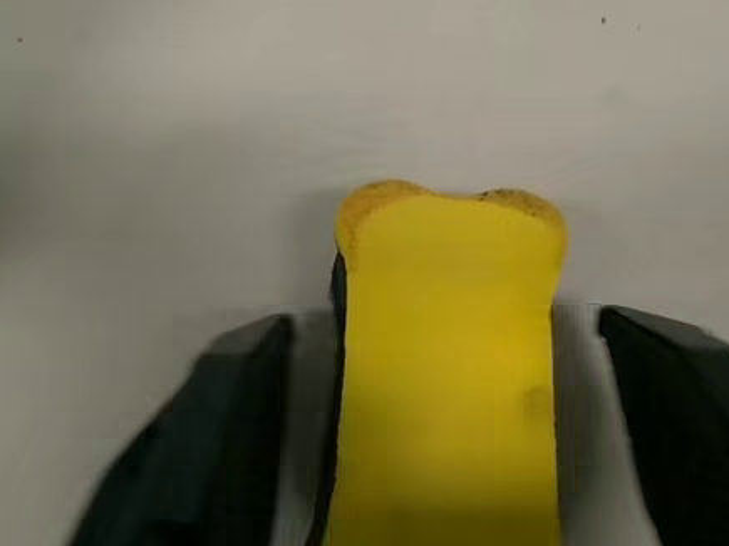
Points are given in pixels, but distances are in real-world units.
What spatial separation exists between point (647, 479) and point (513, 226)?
0.044 metres

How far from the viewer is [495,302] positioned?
0.338 feet

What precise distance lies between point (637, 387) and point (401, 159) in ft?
0.201

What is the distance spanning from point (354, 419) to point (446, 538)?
0.065ft

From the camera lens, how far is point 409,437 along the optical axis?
9.1 cm

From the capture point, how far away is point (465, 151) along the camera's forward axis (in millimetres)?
130

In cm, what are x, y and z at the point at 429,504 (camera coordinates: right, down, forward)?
(0.9, 3.1, 8.8)

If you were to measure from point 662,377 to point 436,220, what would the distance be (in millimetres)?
43

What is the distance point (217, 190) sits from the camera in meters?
0.124

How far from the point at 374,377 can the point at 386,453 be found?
0.011 m

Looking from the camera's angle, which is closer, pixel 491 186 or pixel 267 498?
pixel 267 498

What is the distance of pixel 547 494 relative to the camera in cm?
9.0

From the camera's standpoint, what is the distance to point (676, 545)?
0.266ft

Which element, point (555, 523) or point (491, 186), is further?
point (491, 186)

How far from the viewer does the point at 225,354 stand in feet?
0.264

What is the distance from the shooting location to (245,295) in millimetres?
118

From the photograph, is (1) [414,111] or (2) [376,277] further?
(1) [414,111]

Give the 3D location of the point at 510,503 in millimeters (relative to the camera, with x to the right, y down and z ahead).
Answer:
(20, 31, 89)

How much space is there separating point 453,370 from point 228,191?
56mm

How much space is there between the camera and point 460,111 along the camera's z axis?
0.133 m

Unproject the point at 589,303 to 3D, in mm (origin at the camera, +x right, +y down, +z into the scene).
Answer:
(41, 6, 119)
